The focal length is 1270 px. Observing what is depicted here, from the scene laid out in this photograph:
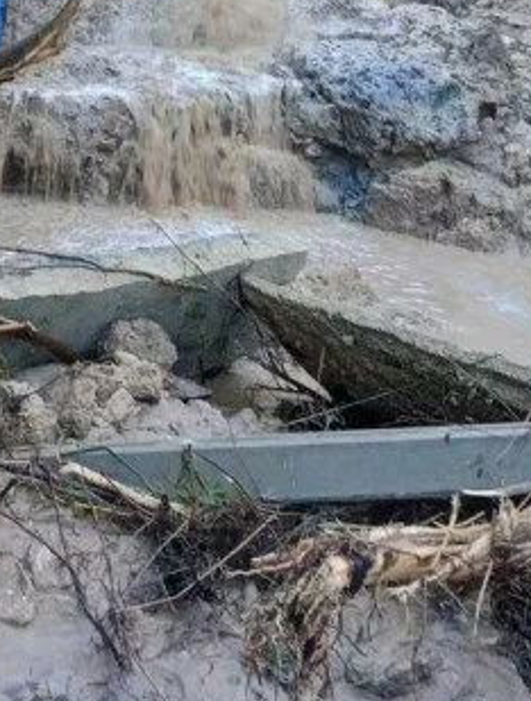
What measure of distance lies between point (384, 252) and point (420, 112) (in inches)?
53.8

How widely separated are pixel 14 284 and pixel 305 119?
206 inches

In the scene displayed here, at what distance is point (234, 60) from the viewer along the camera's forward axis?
9.94 m

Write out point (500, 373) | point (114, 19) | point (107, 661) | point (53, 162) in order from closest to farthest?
point (107, 661), point (500, 373), point (53, 162), point (114, 19)

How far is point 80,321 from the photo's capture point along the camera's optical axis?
4.67 metres

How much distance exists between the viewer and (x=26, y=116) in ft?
27.8

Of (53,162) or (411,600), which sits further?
(53,162)

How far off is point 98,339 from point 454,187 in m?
4.73

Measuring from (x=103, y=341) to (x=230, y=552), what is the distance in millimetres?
1514

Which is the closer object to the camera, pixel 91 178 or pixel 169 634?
pixel 169 634

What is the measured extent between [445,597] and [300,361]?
4.15ft

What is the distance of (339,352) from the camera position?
14.7 ft

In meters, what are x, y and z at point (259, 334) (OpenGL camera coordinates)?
(-0.02, 0.06, -5.00)

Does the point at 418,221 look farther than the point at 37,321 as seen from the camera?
Yes

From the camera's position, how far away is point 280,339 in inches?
188

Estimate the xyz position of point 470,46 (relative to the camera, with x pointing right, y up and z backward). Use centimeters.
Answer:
(163, 241, -1001)

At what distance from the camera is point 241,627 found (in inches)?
133

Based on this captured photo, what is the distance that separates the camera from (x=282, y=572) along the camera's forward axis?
3489 mm

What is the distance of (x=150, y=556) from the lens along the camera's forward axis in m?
3.51

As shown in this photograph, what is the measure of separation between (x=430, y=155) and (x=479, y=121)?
55 cm

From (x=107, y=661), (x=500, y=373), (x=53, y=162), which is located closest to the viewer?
(x=107, y=661)

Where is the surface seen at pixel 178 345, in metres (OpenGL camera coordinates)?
(-0.35, 0.02, -5.03)

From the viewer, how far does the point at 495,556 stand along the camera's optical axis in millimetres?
3585
